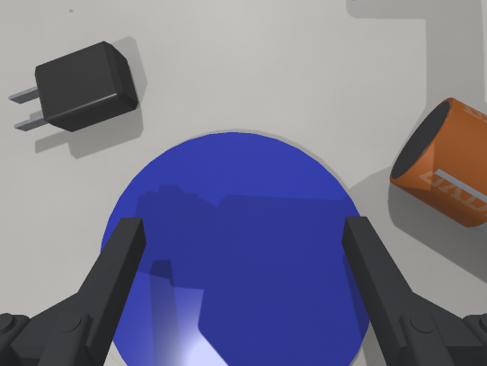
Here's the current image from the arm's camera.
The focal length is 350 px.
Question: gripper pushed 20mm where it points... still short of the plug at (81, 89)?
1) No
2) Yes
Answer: 2

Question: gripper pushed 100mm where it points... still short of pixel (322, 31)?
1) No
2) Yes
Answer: 1

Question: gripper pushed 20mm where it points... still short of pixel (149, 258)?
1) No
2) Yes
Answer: 1

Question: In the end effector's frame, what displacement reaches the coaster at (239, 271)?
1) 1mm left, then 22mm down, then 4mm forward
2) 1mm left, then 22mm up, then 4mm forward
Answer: 1

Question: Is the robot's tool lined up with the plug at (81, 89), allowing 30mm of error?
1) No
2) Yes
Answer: 1

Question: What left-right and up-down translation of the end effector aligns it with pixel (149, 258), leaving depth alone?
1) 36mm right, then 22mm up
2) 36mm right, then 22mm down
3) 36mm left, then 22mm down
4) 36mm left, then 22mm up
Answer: 3

